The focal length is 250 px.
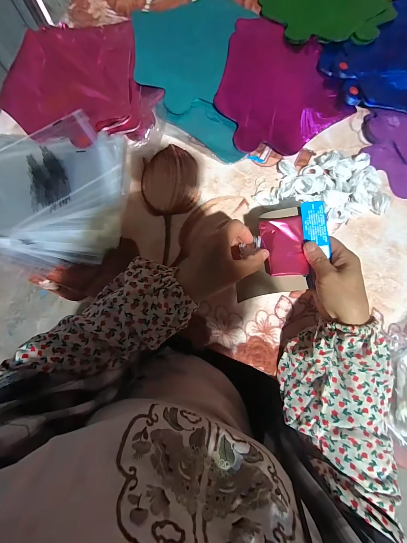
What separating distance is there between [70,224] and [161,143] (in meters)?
0.202

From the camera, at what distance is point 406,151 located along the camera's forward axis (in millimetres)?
410

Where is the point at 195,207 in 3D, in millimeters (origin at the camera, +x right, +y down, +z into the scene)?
(-12, -104, 398)

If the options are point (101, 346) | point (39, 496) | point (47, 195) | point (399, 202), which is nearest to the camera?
point (39, 496)

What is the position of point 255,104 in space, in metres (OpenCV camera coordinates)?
(0.087, -0.278, 0.409)

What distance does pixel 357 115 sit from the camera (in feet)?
1.406

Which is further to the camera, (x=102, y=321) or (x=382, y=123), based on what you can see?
(x=382, y=123)

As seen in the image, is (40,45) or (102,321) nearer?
(102,321)

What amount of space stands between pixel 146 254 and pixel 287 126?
315 mm

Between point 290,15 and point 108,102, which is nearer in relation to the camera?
point 108,102

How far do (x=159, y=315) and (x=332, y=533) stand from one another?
276 mm

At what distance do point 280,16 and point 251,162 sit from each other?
302 millimetres

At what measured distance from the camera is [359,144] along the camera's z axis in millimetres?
418

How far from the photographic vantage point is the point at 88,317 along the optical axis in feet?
0.979

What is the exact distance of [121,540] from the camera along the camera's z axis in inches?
6.70

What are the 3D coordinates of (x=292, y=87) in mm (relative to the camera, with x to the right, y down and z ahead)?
(155, -320, 428)

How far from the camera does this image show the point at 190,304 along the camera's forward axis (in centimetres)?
29.3

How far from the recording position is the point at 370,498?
0.275 meters

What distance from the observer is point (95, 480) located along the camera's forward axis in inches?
7.37

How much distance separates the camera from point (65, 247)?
37.0 centimetres

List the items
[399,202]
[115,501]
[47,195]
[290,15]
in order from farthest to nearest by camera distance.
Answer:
[290,15] → [399,202] → [47,195] → [115,501]

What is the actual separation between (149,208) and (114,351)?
22.4 cm

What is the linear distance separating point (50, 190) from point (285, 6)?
54.8 cm
